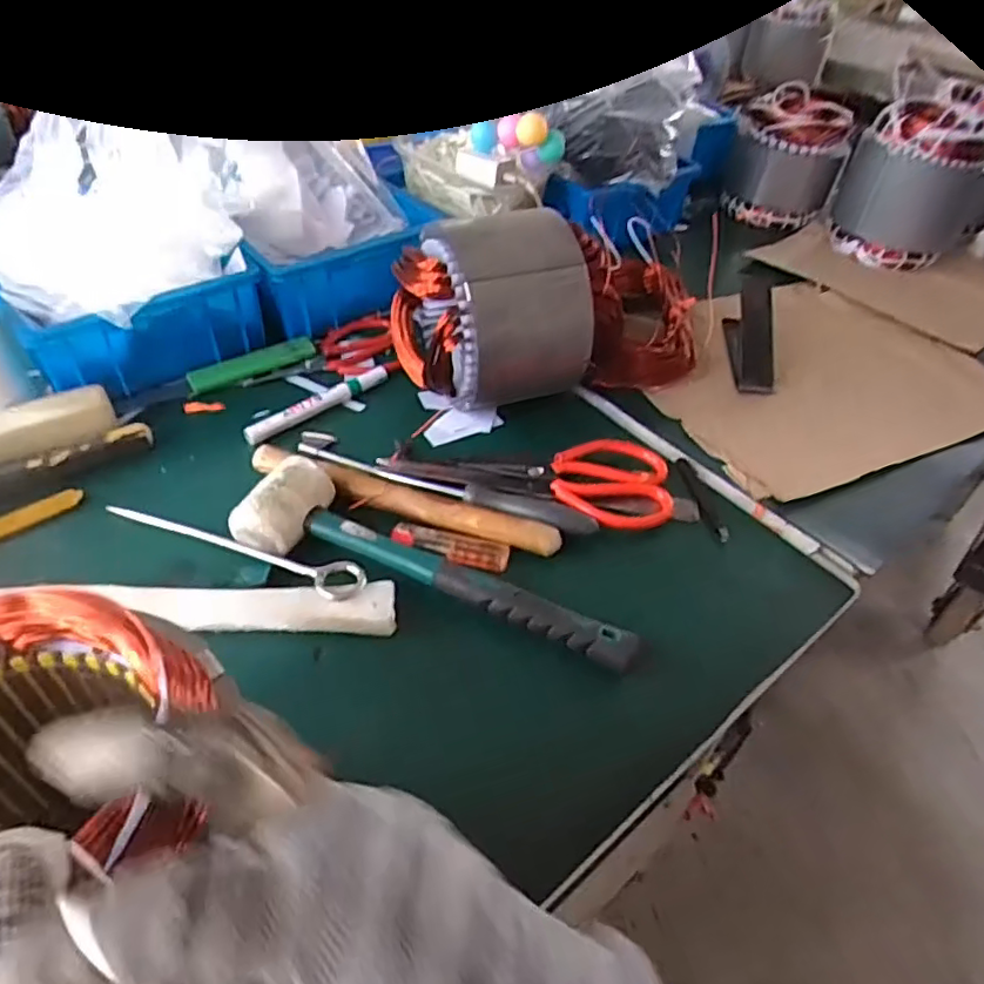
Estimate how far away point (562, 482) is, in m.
0.551
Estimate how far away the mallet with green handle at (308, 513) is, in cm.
47.3
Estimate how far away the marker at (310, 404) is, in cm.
61.3
